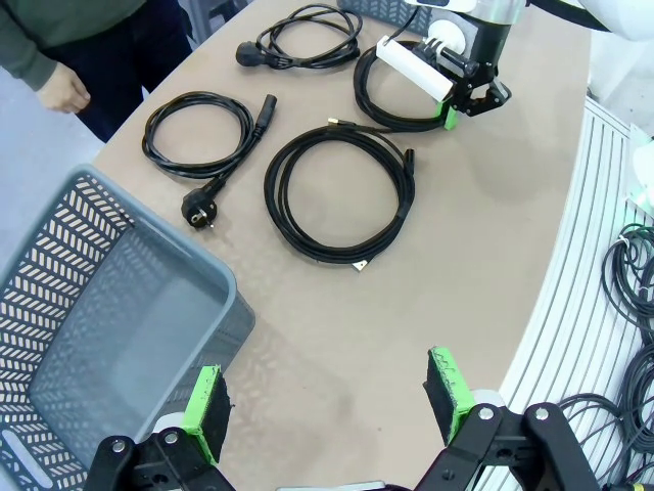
Tell me if point x=577, y=270 is nearer to the camera than 240 mm. (Y/N)
N
quick check: point x=83, y=361 or point x=510, y=137 closer to cam?
point x=83, y=361
What's the camera depth reading for point x=132, y=431? In mm, please.
approx. 336 mm
